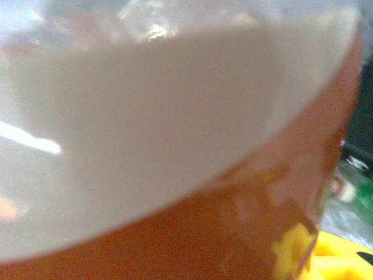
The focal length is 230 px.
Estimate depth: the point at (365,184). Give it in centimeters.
Roughly 36.0cm.

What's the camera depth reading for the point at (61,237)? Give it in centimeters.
Roughly 11.3cm.

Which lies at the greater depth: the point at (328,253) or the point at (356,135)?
The point at (356,135).

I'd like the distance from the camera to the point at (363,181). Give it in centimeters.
Roughly 36.2cm.

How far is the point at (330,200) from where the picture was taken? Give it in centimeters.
Roughly 37.6cm.

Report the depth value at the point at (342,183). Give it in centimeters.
Roughly 37.8cm.

